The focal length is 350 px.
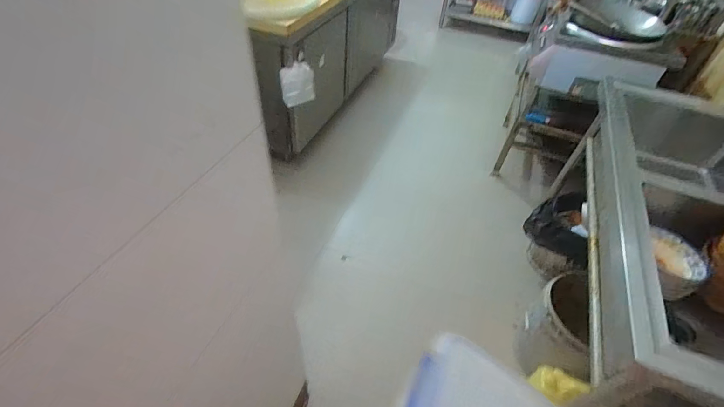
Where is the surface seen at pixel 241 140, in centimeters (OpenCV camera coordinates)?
(-14.2, -7.4, 40.8)

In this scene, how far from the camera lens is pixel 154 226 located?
326 mm

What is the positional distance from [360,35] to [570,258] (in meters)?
1.592

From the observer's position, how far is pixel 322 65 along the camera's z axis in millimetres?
1676

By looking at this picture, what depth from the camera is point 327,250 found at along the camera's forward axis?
1579mm

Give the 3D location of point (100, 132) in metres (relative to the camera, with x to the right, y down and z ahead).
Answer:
(-0.178, -0.048, 0.237)

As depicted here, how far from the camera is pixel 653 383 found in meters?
0.618

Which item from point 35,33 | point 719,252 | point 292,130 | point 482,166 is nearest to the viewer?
point 35,33

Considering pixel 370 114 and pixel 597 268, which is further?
pixel 370 114

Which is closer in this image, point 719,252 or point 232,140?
point 232,140

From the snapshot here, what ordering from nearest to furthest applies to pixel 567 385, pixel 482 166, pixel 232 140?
pixel 232 140, pixel 567 385, pixel 482 166

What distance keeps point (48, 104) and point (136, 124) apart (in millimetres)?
93

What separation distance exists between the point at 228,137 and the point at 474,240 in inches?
59.92

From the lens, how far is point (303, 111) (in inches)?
65.15

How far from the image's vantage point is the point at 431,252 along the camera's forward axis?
166.9 cm

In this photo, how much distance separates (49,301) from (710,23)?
2.402m

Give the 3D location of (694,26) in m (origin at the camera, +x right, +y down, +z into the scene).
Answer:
(1.548, -0.825, 1.617)

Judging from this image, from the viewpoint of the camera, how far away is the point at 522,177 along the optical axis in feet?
6.610

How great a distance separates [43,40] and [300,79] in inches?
55.17

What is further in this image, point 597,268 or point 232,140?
point 597,268

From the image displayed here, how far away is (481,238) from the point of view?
173.0cm

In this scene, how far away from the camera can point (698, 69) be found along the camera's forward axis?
64.23 inches

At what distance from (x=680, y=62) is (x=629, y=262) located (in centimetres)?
116.6
